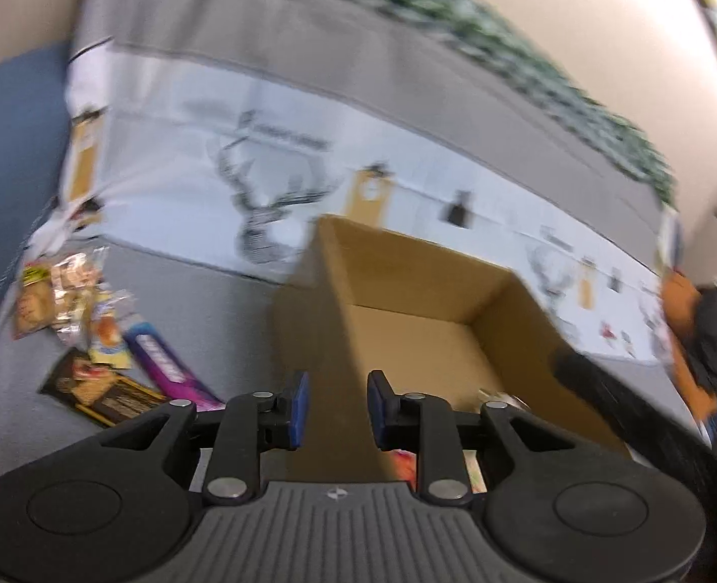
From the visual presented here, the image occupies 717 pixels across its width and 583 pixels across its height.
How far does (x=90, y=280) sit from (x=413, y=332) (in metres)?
0.350

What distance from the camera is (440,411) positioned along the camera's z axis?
9.5 centimetres

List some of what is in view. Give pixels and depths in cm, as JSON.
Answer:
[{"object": "open cardboard box", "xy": [431, 300], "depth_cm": 45.8}]

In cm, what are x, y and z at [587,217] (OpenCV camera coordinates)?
(55.8, -17.6, 77.9)

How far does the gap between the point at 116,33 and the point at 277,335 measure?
1.458 feet

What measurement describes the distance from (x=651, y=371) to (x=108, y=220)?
52.75 inches

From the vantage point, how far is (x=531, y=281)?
717mm

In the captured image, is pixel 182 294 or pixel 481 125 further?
pixel 481 125

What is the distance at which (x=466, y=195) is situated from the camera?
0.626m

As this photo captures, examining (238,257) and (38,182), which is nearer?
(38,182)

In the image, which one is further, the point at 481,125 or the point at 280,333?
the point at 481,125

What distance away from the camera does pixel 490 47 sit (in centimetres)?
51.8

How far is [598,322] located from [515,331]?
555 mm

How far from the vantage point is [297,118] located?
0.483 metres

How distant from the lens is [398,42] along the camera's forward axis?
47.5 cm

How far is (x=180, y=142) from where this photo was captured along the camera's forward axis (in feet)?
1.432

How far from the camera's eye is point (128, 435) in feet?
0.233

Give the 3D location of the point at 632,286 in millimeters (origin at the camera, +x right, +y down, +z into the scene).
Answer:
(854, -13, 939)
